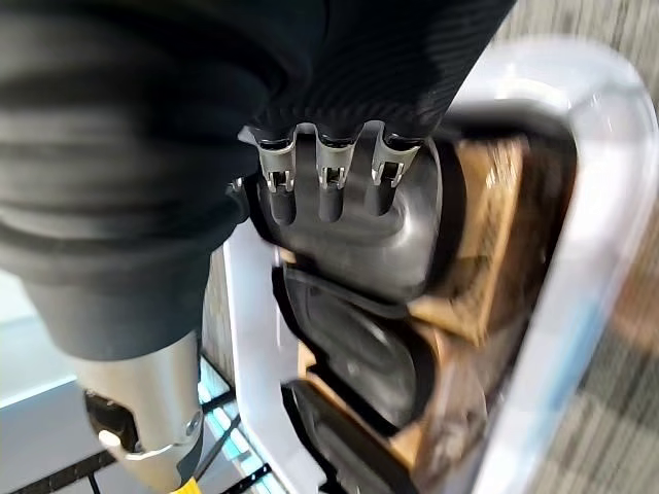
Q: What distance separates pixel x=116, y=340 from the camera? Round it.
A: 6 cm
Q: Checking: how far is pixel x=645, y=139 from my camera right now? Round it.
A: 14 cm
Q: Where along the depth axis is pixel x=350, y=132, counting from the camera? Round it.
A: 12 cm
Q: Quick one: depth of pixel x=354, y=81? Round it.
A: 7 cm
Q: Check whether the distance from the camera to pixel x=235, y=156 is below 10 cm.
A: yes
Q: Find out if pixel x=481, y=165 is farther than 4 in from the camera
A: yes
